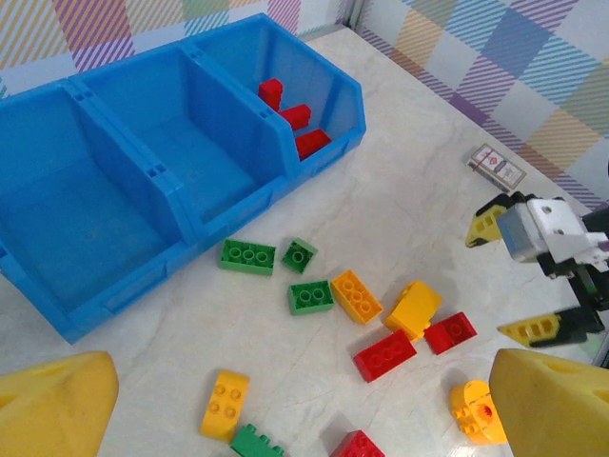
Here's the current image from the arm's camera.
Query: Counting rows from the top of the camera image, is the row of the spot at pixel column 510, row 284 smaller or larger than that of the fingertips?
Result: smaller
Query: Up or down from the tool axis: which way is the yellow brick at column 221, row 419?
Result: down
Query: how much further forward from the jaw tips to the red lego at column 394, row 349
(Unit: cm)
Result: 24.7 cm
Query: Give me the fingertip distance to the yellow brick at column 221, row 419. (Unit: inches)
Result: 12.0 in
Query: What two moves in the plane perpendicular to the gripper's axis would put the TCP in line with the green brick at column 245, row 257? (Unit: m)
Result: left 0.065 m; down 0.159 m
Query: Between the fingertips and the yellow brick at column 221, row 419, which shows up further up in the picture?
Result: the fingertips
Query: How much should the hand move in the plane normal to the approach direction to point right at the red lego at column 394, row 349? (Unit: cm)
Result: right 10.6 cm; down 23.0 cm
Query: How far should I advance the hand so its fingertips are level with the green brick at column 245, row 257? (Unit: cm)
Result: 32.9 cm
